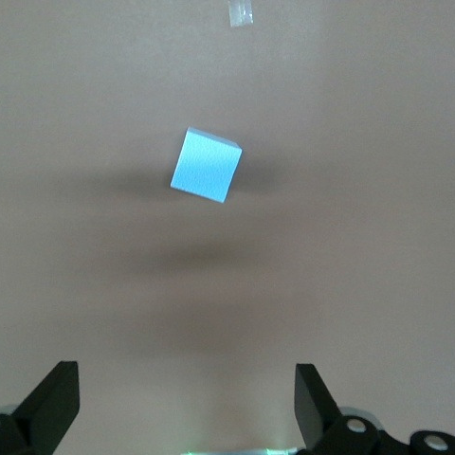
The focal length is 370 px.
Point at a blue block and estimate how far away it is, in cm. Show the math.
Position in the image: (209, 158)
Endpoints: (196, 194), (216, 137)
Apparent span = sqrt((216 - 196)^2 + (194 - 137)^2) = 60 px
Actual span ≈ 6.4 cm
Depth = focal length * actual span / apparent span = 370 * 6.4 / 60 = 39.5 cm
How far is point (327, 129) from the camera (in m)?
0.428
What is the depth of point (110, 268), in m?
0.472
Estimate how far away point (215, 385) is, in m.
0.546
